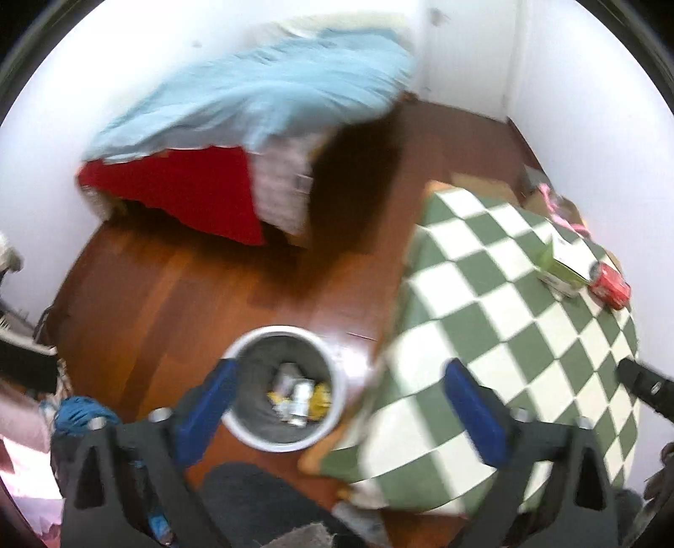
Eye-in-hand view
From this vantage point, how far off is the point at (455, 118)? Say it as you would aloud.
one hundred seventy-one centimetres

Estimate the true distance between the point at (455, 118) and the point at (260, 93). Say it as you would aloud.
two hundred centimetres

If you measured from the camera, would the point at (260, 93) or the point at (525, 126) be closer?
the point at (260, 93)

How far from the point at (417, 90) is the point at (318, 233)? Say it as you would aloud.
two hundred four centimetres

Tell me how far into the scene the point at (330, 70) sits, measured from the camera. Say it as you would aloud.
seventy-two centimetres

From where this photo was taken, how far away is the point at (417, 90)? Say it as you would aloud.
one hundred eighty-six centimetres

Any idea how far the point at (330, 70) is from the point at (525, 126)? Say it as you would aloud.
one hundred seventy-four centimetres

How far into the scene is the point at (318, 233), counting from the camera? Say it as you would aloud.
one hundred centimetres

